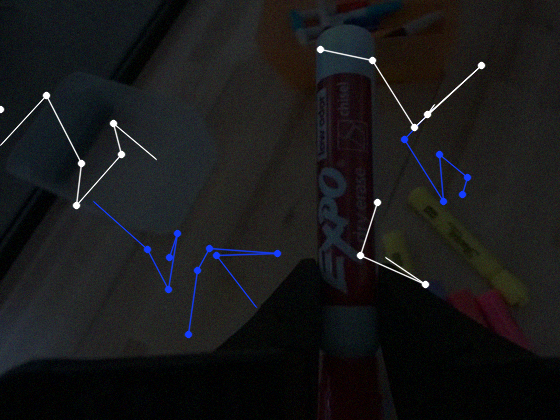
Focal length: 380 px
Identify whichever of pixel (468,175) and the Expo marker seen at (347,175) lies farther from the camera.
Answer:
Pixel (468,175).
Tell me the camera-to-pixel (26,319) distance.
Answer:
16 in.
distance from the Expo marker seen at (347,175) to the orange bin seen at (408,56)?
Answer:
12 in.
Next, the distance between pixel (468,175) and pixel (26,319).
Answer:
18 in.
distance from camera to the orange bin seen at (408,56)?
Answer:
14 in.
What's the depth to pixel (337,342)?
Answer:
4 in.
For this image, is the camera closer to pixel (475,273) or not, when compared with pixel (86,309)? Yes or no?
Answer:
Yes.
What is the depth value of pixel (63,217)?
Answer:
18 in.
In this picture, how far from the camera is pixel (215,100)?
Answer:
18 in.
